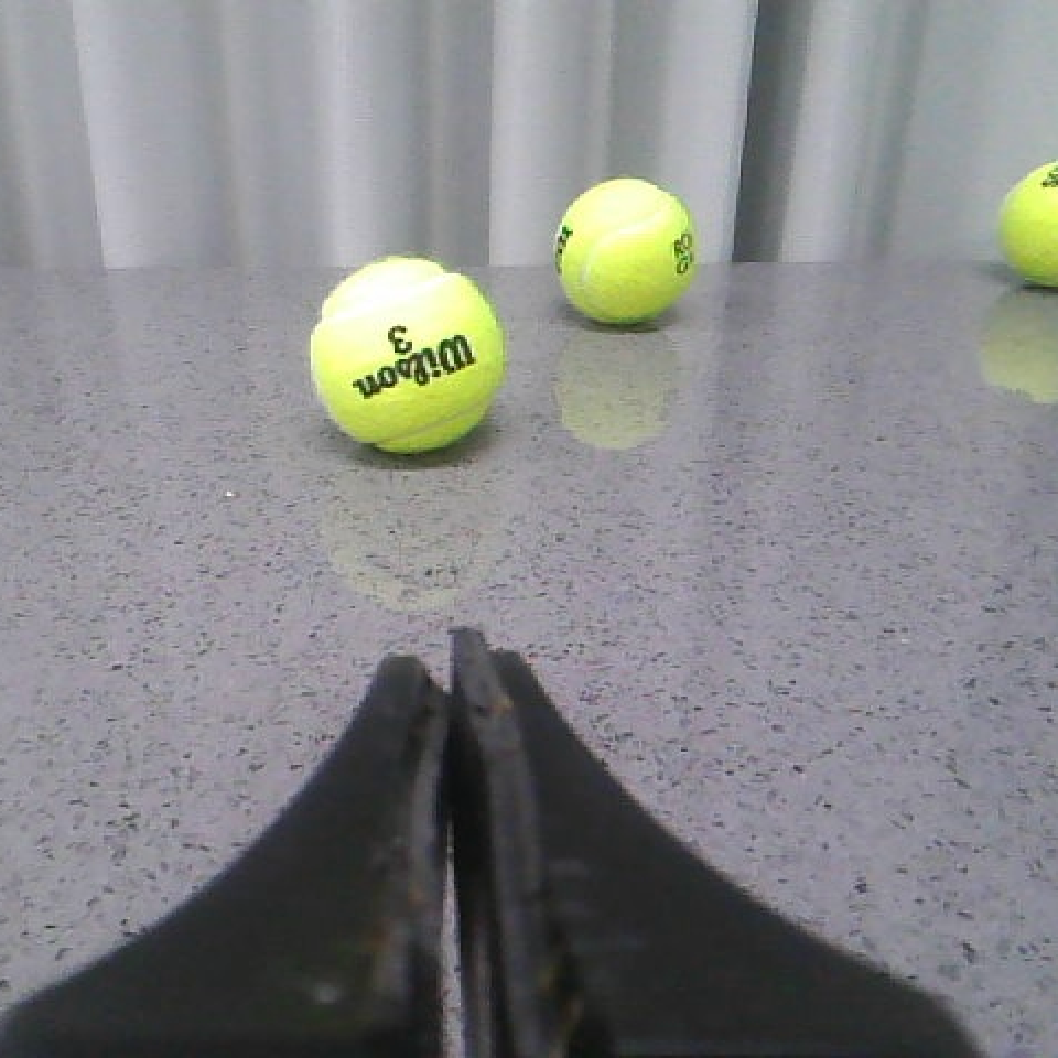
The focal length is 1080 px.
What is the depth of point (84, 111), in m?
0.628
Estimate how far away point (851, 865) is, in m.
0.209
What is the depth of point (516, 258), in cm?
66.0
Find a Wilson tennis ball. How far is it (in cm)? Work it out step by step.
Pixel: (627, 252)
Edge pixels: (625, 179), (625, 322)
Apparent size = 322 − 179 = 143 px
True size ≈ 6.7 cm
Depth = focal length × true size ÷ apparent size = 1080 × 6.7 ÷ 143 = 50.6 cm
